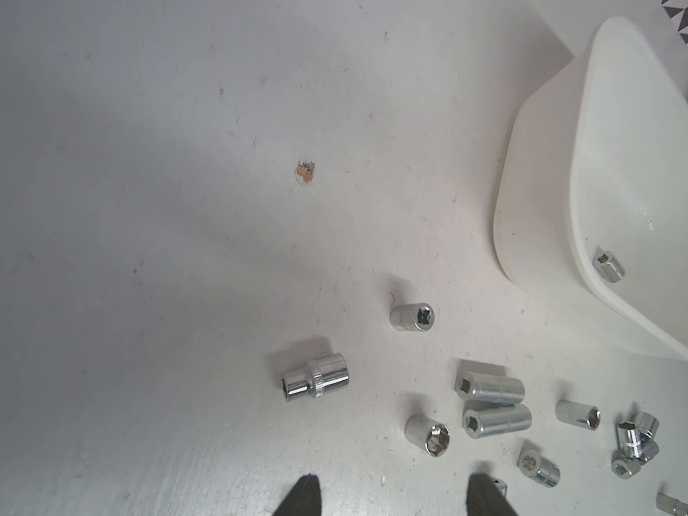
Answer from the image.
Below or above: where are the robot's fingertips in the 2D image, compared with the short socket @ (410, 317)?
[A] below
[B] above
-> [A] below
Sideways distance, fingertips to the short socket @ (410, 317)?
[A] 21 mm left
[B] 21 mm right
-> [B] 21 mm right
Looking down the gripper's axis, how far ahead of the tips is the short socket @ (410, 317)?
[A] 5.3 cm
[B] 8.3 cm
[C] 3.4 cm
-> [B] 8.3 cm
